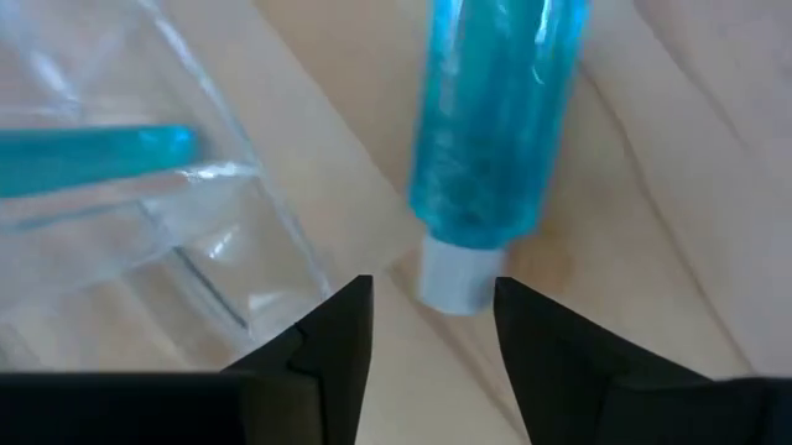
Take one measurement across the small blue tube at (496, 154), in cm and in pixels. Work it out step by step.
True span ≈ 3.7 cm
Endpoints: (413, 144), (553, 162)
Span in the image = √((553 - 413)² + (162 - 144)²) = 141 px
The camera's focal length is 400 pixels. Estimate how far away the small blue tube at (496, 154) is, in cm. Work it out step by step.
Distance from the camera = focal length · true span / span in the image = 400 · 3.7 / 141 = 10.5 cm
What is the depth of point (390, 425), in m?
0.155
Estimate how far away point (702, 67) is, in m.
0.098
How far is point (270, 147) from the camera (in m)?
0.139
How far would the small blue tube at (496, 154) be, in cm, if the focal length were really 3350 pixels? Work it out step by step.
Distance from the camera = focal length · true span / span in the image = 3350 · 3.7 / 141 = 87.9 cm
